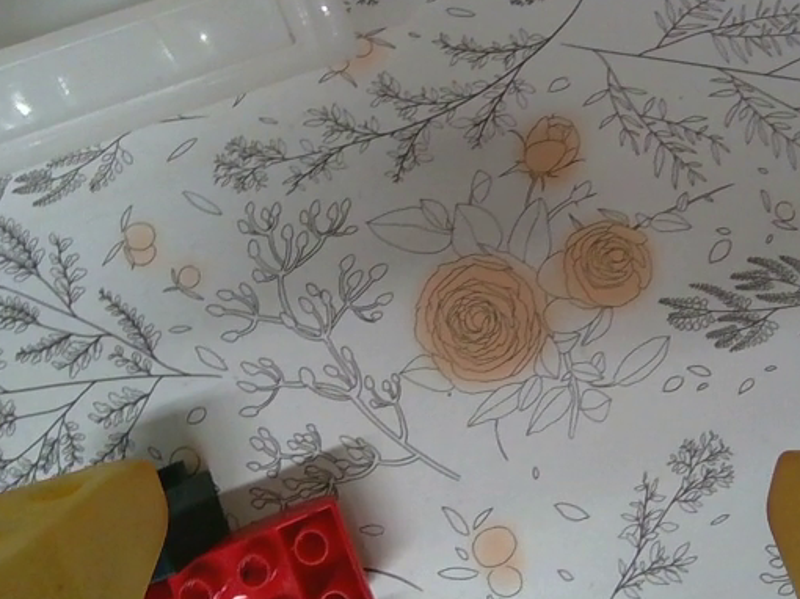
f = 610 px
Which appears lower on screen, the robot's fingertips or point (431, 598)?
Point (431, 598) is lower in the shot.
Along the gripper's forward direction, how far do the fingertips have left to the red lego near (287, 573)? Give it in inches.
Something like 1.5 in.
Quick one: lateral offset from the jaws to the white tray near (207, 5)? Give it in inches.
From here, 2.5 in left.
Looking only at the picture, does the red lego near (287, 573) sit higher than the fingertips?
Nope.
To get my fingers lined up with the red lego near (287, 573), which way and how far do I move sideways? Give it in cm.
4.6 cm left to line up with the red lego near (287, 573).
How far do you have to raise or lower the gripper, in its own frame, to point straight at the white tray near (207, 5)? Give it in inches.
The up/down offset of the white tray near (207, 5) from the tool axis, in the gripper frame, is 2.5 in up.
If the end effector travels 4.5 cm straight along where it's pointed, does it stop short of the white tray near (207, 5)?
yep
